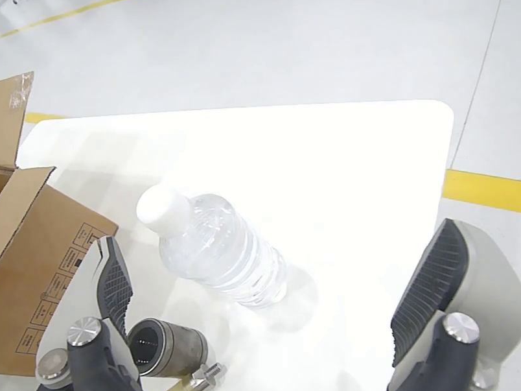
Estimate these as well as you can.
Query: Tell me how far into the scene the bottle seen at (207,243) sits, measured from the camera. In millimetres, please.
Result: 219 mm
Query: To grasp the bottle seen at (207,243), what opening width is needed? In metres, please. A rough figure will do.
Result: 0.06 m
